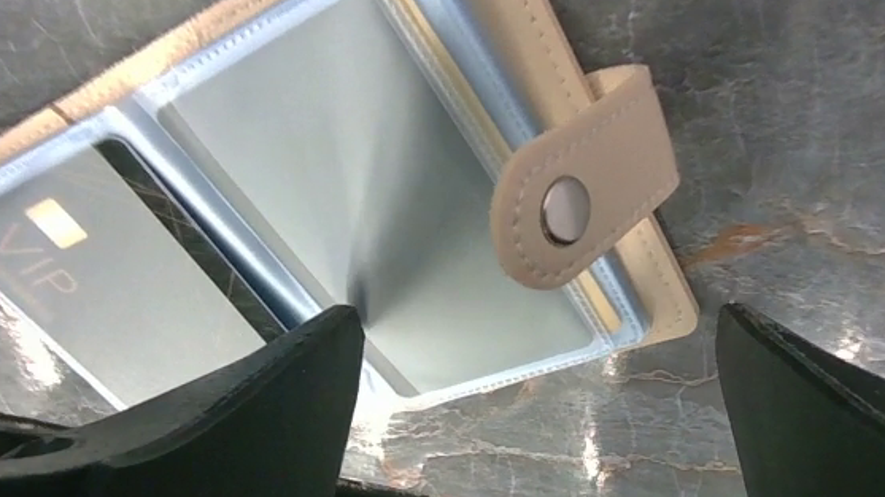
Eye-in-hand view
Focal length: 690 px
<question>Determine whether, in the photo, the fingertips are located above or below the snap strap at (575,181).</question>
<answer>below</answer>
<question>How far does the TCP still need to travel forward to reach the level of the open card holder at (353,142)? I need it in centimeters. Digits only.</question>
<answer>1.5</answer>
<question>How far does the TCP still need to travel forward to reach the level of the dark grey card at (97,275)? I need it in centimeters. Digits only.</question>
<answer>1.2</answer>
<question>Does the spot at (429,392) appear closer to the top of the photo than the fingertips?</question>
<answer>no</answer>
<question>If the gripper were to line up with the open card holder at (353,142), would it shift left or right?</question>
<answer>left</answer>
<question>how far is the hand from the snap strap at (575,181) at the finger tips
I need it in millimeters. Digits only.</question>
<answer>50</answer>
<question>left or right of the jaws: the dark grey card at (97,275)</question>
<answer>left</answer>
